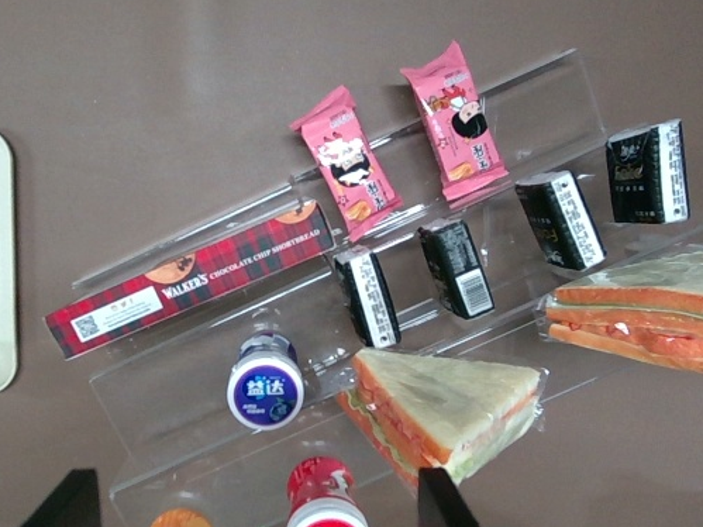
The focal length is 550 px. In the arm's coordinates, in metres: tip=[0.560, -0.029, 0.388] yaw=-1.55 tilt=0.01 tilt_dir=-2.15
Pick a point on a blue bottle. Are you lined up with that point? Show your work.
Blue bottle: pixel (264, 386)
Where the gripper would land: (286, 289)
Gap right in the image ≈ -0.014 m
Gap up in the image ≈ -0.048 m
Image right, in the arm's axes = (cos(yaw), sin(yaw)) = (cos(-1.55), sin(-1.55)) = (0.021, -1.000)
Image up, in the arm's axes = (-sin(yaw), cos(yaw)) = (1.000, 0.021)
Move = gap right × image right + gap up × image up = -0.014 × (0.021, -1.000) + (-0.048) × (1.000, 0.021) = (-0.048, 0.013) m
New position = tip + move = (0.560, -0.029) + (-0.048, 0.013) = (0.512, -0.016) m
Length of the move = √((-0.048)² + 0.013²) = 0.050 m
Lined up (within 0.02 m)? 0.050 ≥ 0.02, so no
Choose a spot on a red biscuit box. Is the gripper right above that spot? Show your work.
Red biscuit box: pixel (188, 290)
Where the gripper would land: (286, 289)
Gap right in the image ≈ -0.076 m
Gap up in the image ≈ 0.014 m
Image right, in the arm's axes = (cos(yaw), sin(yaw)) = (cos(-1.55), sin(-1.55)) = (0.021, -1.000)
Image up, in the arm's axes = (-sin(yaw), cos(yaw)) = (1.000, 0.021)
Move = gap right × image right + gap up × image up = -0.076 × (0.021, -1.000) + 0.014 × (1.000, 0.021) = (0.012, 0.076) m
New position = tip + move = (0.560, -0.029) + (0.012, 0.076) = (0.572, 0.047) m
Length of the move = √(0.012² + 0.076²) = 0.077 m
Lined up (within 0.02 m)? 0.077 ≥ 0.02, so no
